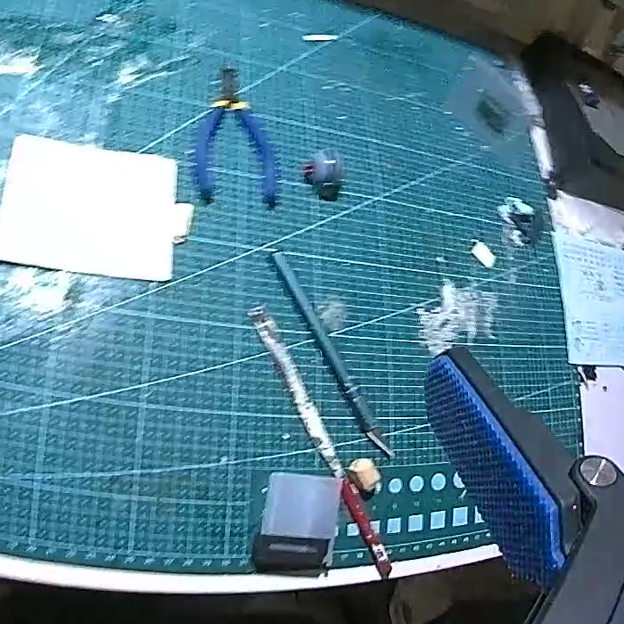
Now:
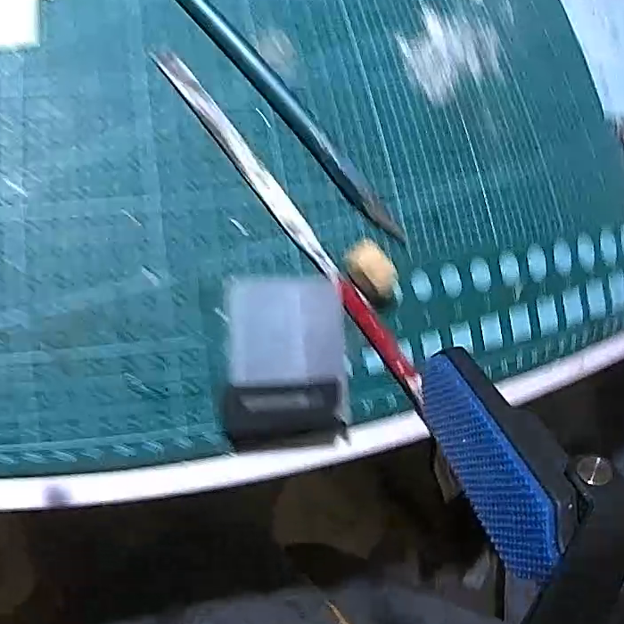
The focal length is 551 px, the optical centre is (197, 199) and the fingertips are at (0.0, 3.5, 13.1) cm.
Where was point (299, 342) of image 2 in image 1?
[309, 512]
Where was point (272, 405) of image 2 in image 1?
[285, 548]
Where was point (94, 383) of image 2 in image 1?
[175, 520]
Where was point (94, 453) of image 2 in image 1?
[168, 561]
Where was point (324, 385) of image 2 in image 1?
[320, 541]
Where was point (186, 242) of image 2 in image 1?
[250, 443]
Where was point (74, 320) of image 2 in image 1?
[169, 480]
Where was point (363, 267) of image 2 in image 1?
[358, 472]
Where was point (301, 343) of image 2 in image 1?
[310, 513]
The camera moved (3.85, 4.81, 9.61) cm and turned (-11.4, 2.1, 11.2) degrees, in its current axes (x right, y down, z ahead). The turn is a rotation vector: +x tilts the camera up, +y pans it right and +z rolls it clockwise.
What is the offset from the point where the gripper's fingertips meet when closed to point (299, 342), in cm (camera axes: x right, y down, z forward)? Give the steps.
In image 1: (309, 512)
Lens distortion: too large to triangulate
Depth by eye: about 17.0 cm
Right of the camera: about 3.2 cm
Down from the camera: about 4.6 cm
From the fingertips = (right, down, depth) - fingertips = (3.2, 4.6, 17.0) - (0.0, 3.5, 13.1) = (3.2, 1.1, 3.9) cm
Would the fingertips close on that exact spot? no
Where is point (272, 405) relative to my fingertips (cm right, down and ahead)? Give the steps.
In image 1: (285, 548)
Lens distortion: too large to triangulate
Depth by eye: about 16.1 cm
Right of the camera: about 2.3 cm
Down from the camera: about 6.4 cm
From the fingertips = (right, down, depth) - fingertips = (2.3, 6.4, 16.1) - (0.0, 3.5, 13.1) = (2.3, 2.9, 3.0) cm
Would the fingertips close on that exact spot? no
